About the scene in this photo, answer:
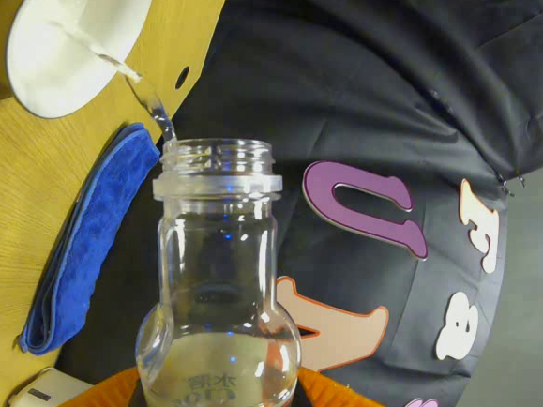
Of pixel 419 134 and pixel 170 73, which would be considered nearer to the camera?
pixel 170 73

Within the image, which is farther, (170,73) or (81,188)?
(170,73)

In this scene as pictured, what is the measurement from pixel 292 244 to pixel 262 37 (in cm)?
68.2

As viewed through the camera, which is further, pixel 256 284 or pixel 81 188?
pixel 81 188

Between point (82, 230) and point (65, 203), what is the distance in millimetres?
50

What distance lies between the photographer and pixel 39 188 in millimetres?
230

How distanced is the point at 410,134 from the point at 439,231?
378 mm

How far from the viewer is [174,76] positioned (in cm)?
51.2

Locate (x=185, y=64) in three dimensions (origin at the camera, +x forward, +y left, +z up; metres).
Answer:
(0.524, 0.158, 0.323)

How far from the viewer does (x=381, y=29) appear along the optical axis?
0.736 meters

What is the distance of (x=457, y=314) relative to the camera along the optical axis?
78.9cm

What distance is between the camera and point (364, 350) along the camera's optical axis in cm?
62.2

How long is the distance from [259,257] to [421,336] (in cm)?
87.0

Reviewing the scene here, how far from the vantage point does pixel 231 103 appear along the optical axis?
757mm

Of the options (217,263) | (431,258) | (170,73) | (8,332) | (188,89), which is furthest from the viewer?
(431,258)

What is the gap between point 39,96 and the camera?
9.5 cm

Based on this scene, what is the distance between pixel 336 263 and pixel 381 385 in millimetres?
426

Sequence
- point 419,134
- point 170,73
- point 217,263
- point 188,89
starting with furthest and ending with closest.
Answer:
1. point 419,134
2. point 188,89
3. point 170,73
4. point 217,263

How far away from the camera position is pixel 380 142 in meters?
0.898

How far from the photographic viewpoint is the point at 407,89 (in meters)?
0.896

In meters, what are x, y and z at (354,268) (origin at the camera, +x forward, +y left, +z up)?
(0.685, -0.205, -0.171)

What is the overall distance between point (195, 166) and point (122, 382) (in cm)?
10.9

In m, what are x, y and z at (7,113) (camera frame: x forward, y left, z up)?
(0.136, 0.174, 0.079)
